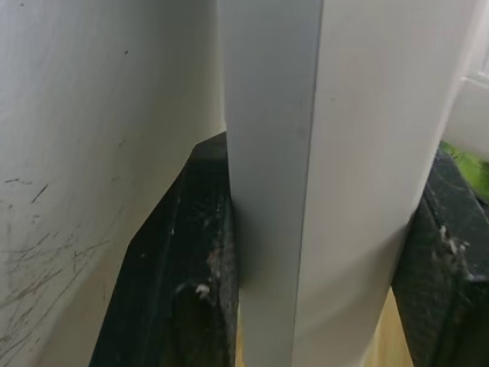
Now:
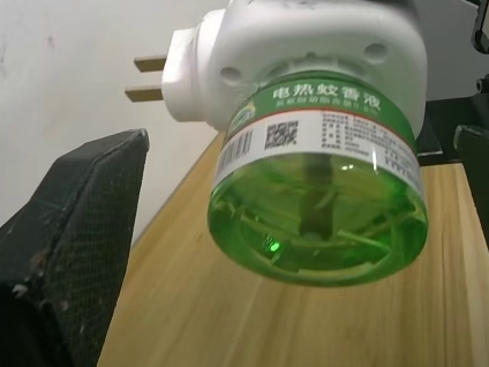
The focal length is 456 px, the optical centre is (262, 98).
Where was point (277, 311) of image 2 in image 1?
hidden
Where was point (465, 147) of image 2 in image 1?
on the gripper
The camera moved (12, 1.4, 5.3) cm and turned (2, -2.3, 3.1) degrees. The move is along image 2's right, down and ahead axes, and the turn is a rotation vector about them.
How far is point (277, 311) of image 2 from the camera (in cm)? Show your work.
Same point in image 1: hidden, so can't triangulate
Depth by eye: about 27.4 cm
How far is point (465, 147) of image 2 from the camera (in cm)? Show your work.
Same point in image 1: it moves with the camera, so can't triangulate
Depth by eye: about 9.3 cm
